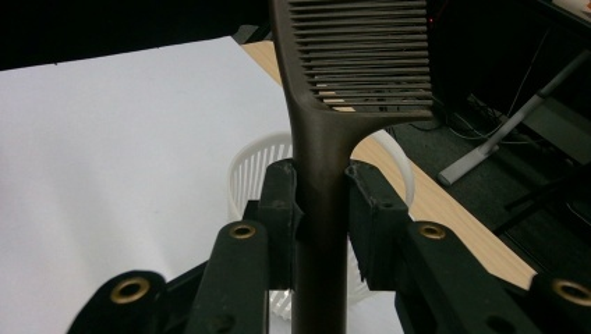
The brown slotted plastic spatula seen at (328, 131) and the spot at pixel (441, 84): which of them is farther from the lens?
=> spot at pixel (441, 84)
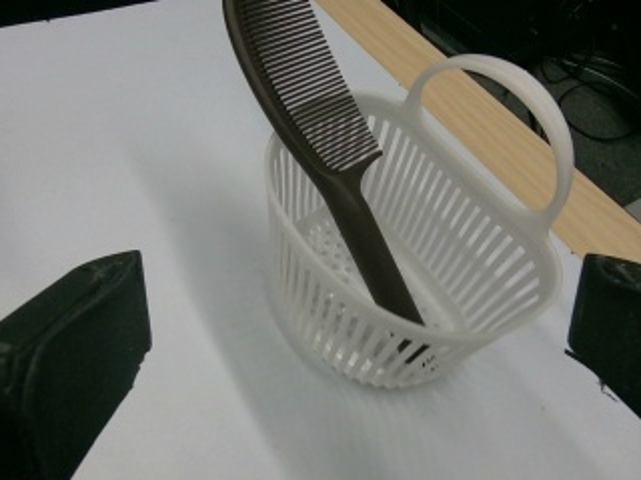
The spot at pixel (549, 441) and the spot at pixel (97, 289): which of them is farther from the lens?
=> spot at pixel (549, 441)
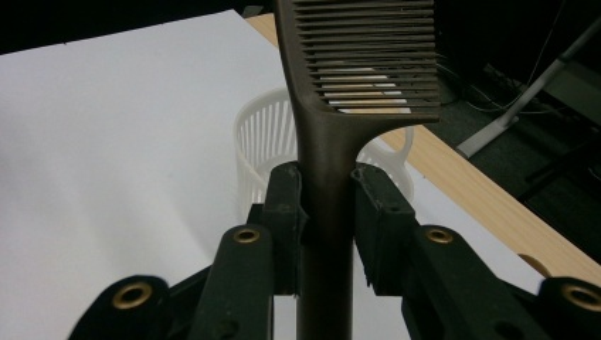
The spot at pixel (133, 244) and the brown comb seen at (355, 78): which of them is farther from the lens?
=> spot at pixel (133, 244)
